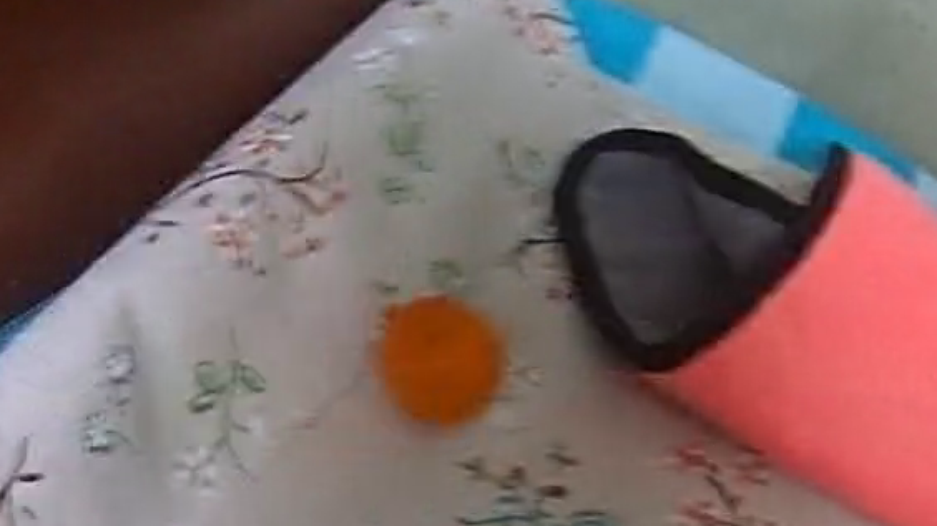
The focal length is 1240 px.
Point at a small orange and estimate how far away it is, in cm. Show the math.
Pixel: (439, 352)
Opposite edges: (376, 360), (504, 360)
Span in the image = 504 - 376 = 128 px
Physical span ≈ 3.4 cm
Depth = focal length · physical span / span in the image = 1240 · 3.4 / 128 = 32.9 cm
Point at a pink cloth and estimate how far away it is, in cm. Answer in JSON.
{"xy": [929, 390], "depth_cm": 29.8}
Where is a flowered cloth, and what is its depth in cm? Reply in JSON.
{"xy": [181, 495], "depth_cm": 26.7}
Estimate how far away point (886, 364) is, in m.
0.297
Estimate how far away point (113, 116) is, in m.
0.246
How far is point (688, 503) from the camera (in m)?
0.294
